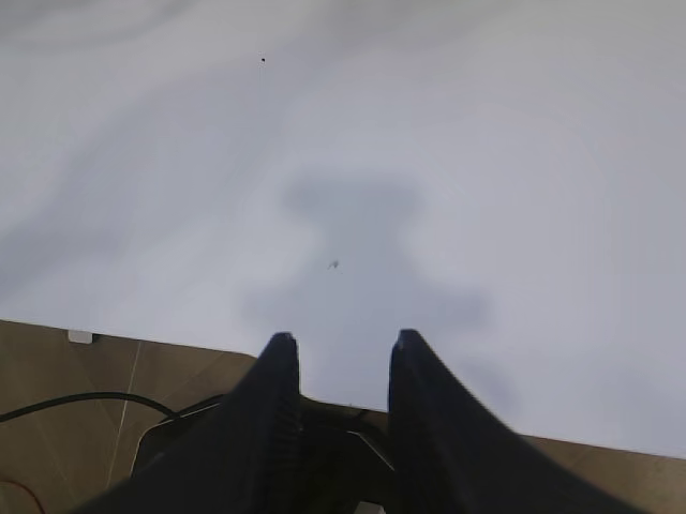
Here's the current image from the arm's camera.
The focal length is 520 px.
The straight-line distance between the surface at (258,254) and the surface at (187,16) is 23 centimetres.
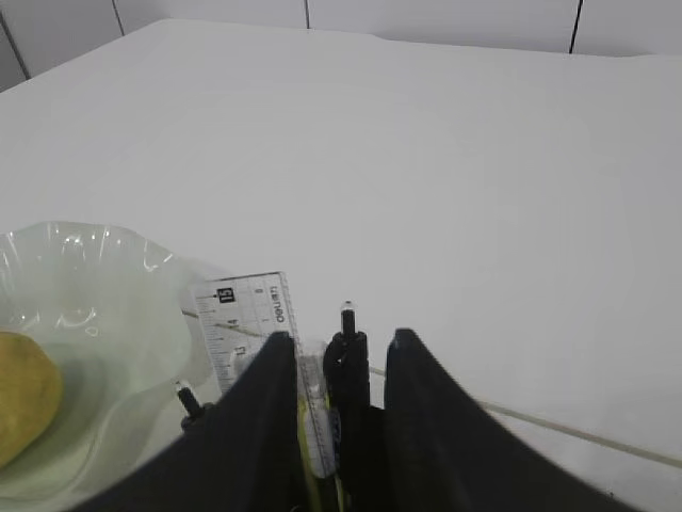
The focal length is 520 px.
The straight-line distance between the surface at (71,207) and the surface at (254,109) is 24 centimetres.
